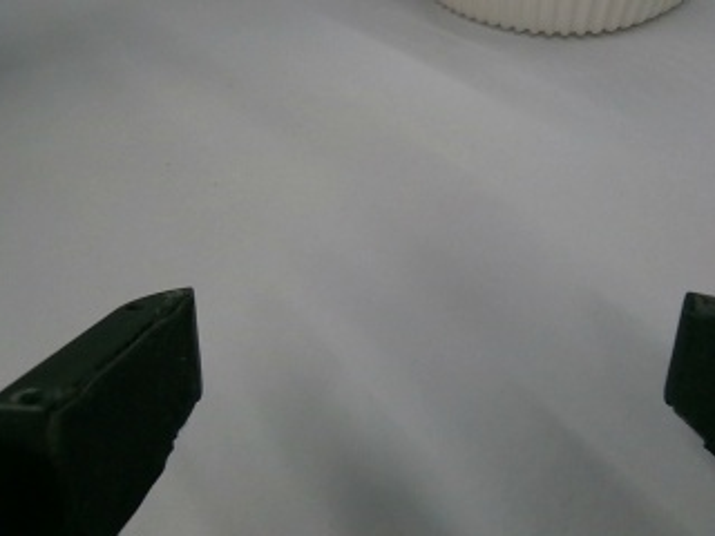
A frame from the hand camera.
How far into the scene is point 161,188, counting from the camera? 20.1 centimeters
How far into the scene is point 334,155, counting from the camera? 19.5 centimeters
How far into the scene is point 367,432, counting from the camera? 12.4 centimeters
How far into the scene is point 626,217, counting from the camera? 15.1 centimeters
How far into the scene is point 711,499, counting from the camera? 10.1 centimeters
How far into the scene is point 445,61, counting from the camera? 22.4 centimeters
